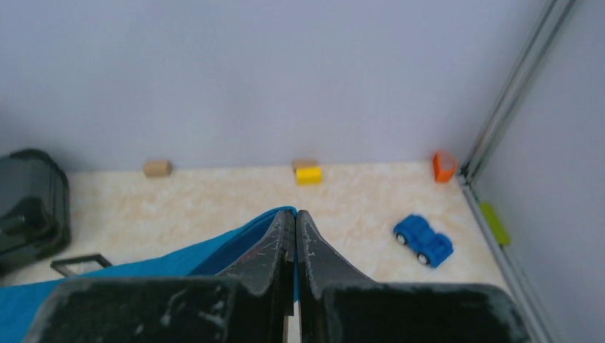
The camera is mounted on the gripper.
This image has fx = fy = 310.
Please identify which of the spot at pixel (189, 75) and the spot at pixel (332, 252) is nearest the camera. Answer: When the spot at pixel (189, 75) and the spot at pixel (332, 252) are compared by distance to the camera, the closer is the spot at pixel (332, 252).
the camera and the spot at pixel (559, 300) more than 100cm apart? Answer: no
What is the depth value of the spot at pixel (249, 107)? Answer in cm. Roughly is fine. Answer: From the viewpoint of this photo, the spot at pixel (249, 107) is 58cm away.
